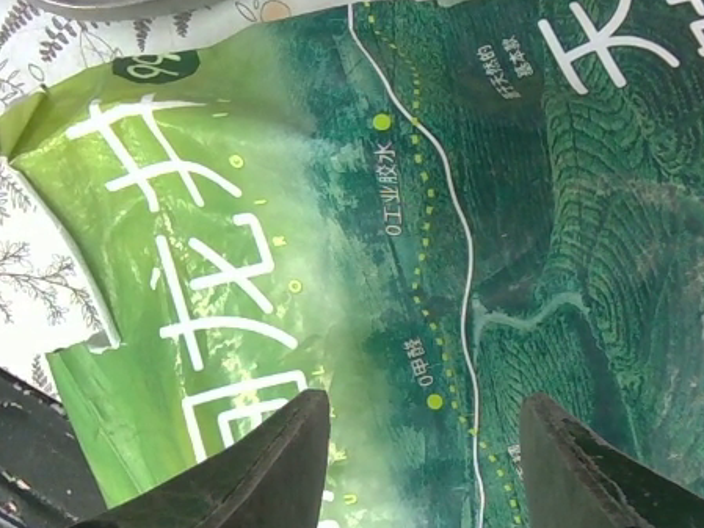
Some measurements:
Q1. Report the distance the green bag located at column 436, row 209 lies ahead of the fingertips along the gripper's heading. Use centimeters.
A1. About 6.0cm, forward only.

